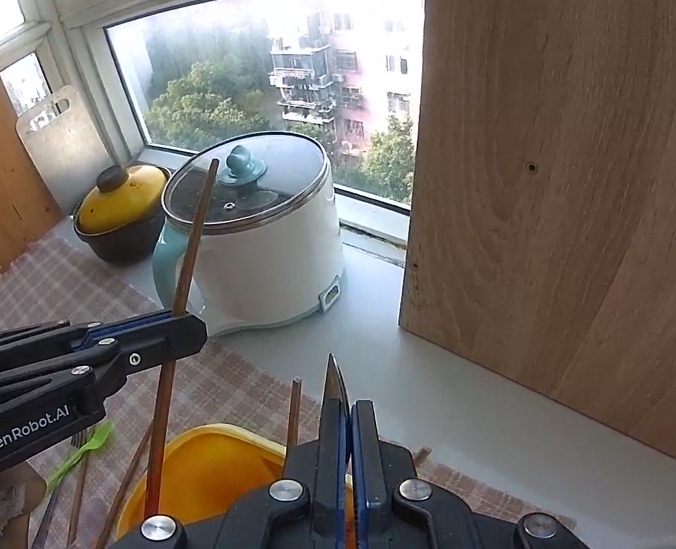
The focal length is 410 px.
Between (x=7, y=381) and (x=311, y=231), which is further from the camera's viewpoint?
(x=311, y=231)

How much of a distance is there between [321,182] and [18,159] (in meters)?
0.616

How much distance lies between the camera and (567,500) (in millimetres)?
269

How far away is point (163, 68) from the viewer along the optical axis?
1.922 ft

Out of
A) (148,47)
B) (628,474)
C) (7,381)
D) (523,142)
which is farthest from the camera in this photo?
(148,47)

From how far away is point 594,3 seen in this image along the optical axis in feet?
0.533

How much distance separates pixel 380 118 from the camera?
44.5cm

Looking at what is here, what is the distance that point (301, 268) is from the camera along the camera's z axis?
0.388 metres

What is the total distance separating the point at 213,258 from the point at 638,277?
34.6 centimetres

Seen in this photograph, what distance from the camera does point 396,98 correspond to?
0.415 metres

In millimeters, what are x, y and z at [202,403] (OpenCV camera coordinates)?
(-136, 128, 375)

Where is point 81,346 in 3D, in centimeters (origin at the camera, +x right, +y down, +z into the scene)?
(-11.4, 3.0, 15.2)

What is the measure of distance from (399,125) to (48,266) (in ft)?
1.972

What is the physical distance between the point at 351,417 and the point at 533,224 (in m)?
0.225

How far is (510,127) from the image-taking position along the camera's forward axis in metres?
0.244

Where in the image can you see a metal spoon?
[335, 379]

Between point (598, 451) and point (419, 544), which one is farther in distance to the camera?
point (598, 451)

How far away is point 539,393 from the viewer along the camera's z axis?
34.6 cm
